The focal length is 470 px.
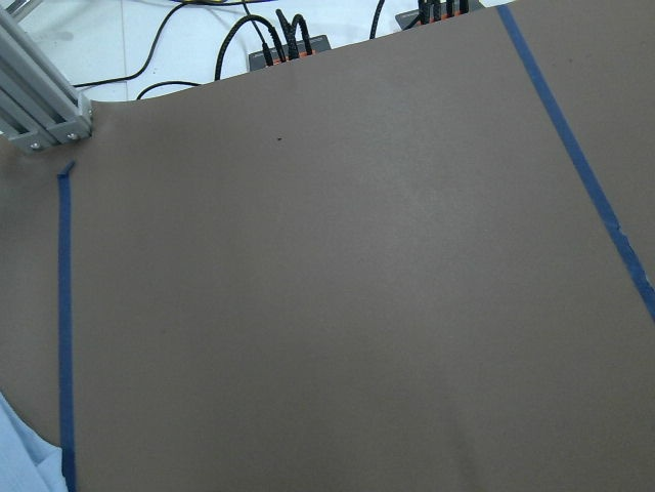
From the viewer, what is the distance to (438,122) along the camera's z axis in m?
0.380

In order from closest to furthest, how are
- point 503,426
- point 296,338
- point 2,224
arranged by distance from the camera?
point 503,426
point 296,338
point 2,224

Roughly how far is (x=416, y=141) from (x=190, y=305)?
21.3 cm

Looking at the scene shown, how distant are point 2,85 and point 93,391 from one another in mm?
232

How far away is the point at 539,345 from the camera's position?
30.5cm

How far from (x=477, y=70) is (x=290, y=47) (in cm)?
17.9

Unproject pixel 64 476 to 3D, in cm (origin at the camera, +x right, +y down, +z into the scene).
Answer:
(-17.2, 15.1, 30.7)

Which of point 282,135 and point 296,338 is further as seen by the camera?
point 282,135

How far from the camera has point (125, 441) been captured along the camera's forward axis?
0.312 meters

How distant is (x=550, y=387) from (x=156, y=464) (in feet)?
0.834

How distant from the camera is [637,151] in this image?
35.0 centimetres

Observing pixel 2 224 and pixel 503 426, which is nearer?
pixel 503 426

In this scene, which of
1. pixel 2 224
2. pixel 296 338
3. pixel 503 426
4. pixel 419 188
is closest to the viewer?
pixel 503 426

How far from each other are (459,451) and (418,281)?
0.110 metres

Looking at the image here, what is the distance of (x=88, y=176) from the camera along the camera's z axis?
15.75 inches

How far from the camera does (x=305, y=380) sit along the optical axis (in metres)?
0.313

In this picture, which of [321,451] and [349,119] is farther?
[349,119]

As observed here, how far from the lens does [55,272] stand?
0.369m

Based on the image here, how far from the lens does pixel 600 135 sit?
0.358 meters

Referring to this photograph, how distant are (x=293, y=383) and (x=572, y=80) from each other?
321 millimetres

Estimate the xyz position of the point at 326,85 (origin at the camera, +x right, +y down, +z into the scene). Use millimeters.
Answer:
(-2, -137, 408)

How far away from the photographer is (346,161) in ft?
1.235

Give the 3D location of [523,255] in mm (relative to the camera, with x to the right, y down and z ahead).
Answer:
(135, 8, 329)
